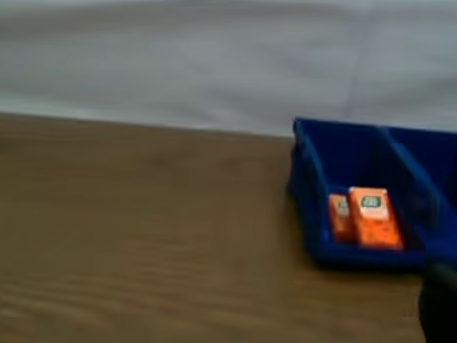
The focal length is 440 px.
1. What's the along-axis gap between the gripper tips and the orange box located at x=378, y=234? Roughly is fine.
I'd say 10 in.
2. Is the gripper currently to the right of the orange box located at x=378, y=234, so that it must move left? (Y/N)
N.
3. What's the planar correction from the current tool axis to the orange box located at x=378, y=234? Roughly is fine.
You'd move 6 in right and 7 in down.
